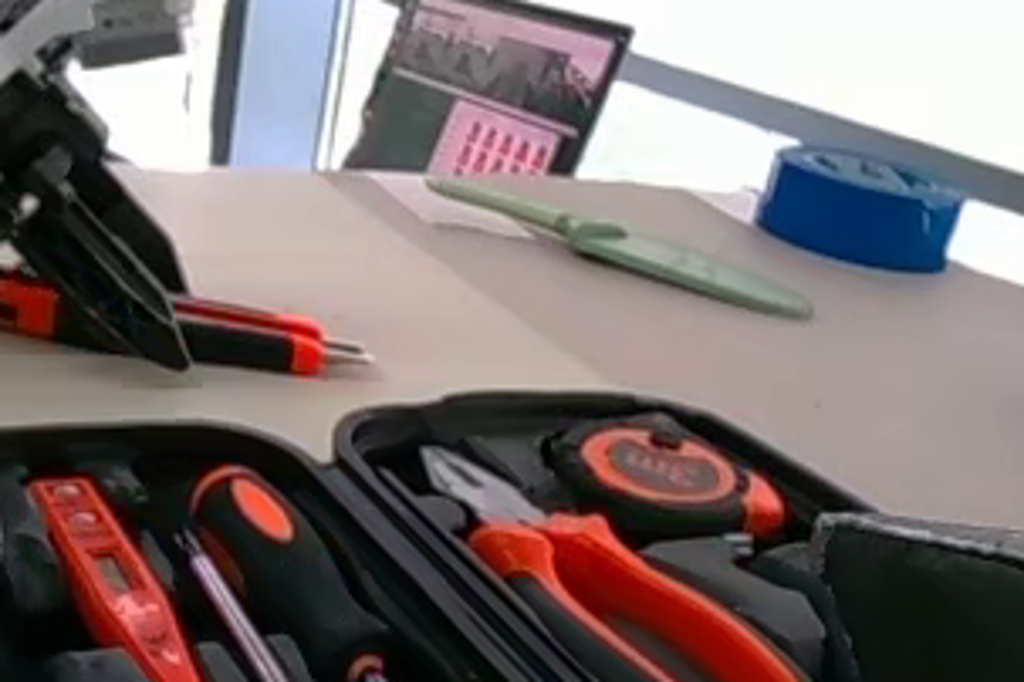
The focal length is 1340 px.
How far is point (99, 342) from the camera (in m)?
0.477
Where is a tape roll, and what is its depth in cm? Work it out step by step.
Pixel: (836, 204)
Edges: (770, 185), (952, 235)
Apparent size = √((952 - 770)² + (235 - 185)²) = 189 px
Physical size ≈ 11.1 cm
Depth = focal length × physical size / apparent size = 1340 × 11.1 / 189 = 78.7 cm
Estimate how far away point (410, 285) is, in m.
0.637
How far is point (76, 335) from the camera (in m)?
0.476
